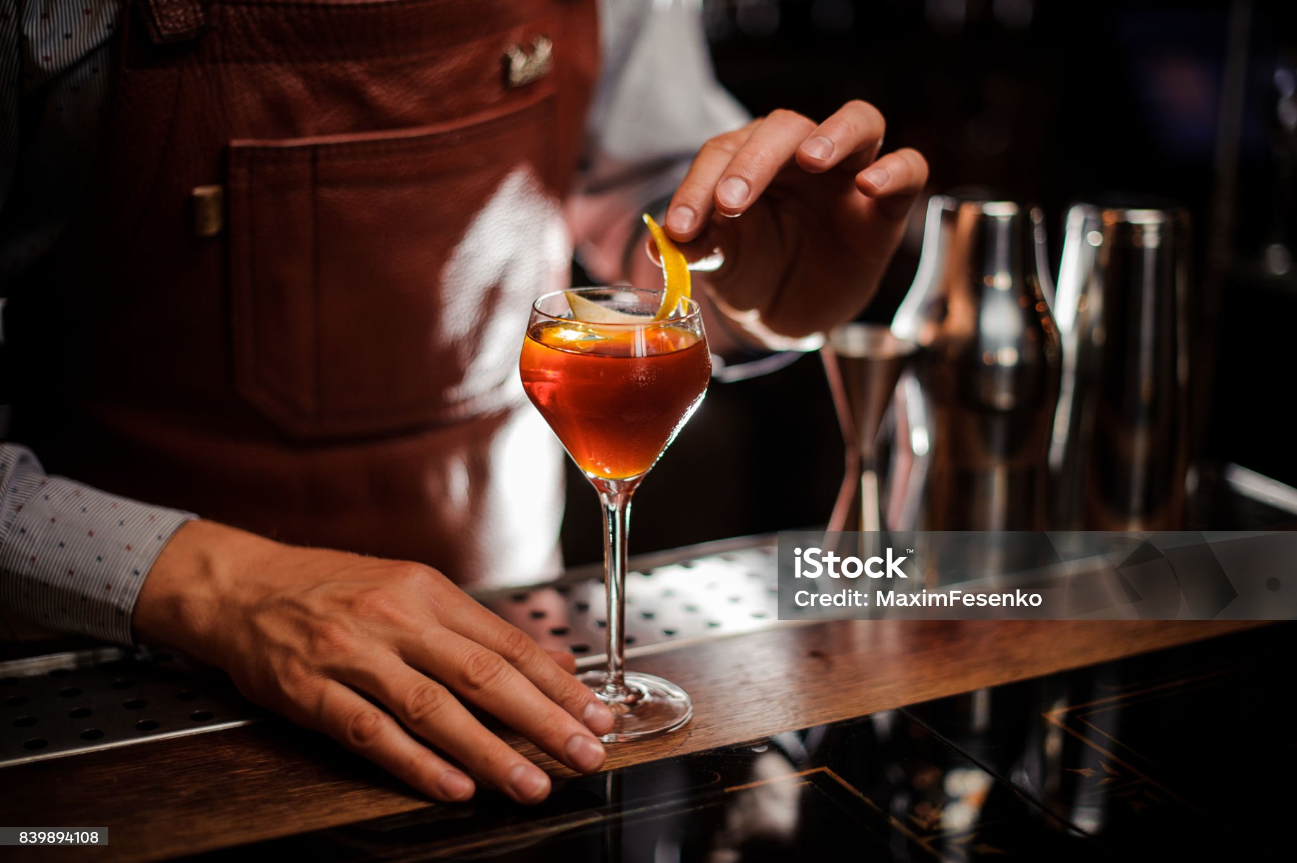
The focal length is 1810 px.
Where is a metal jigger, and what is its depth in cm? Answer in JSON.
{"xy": [861, 415], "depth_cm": 86.1}
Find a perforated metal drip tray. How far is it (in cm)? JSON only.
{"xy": [653, 599], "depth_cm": 84.3}
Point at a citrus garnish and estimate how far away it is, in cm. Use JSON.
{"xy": [669, 270], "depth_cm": 72.9}
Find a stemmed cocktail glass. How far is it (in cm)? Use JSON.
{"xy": [617, 439], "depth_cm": 70.9}
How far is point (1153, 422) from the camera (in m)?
0.852
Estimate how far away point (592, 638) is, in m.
0.799
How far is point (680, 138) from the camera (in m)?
1.063
